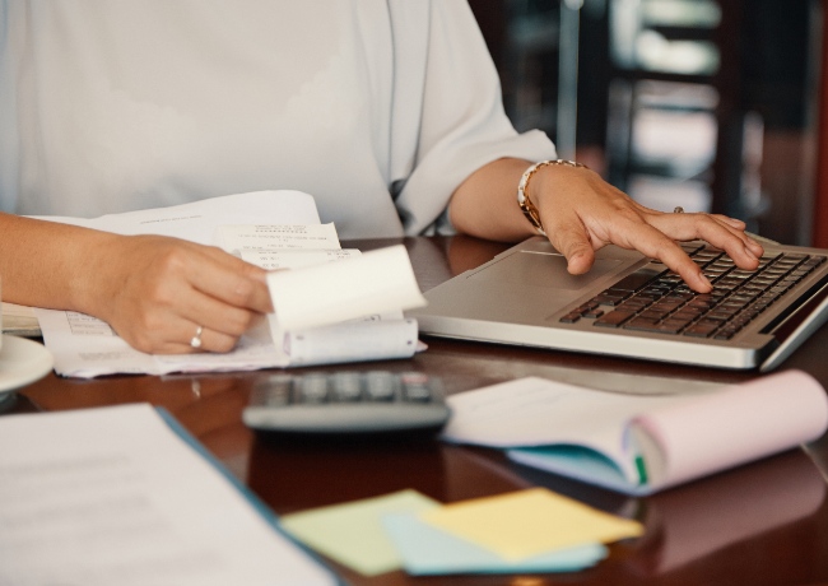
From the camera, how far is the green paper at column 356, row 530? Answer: The green paper at column 356, row 530 appears at a camera distance of 74.5 centimetres.
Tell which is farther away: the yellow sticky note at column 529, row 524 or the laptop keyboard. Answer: Depth comparison of the yellow sticky note at column 529, row 524 and the laptop keyboard: the farther is the laptop keyboard.
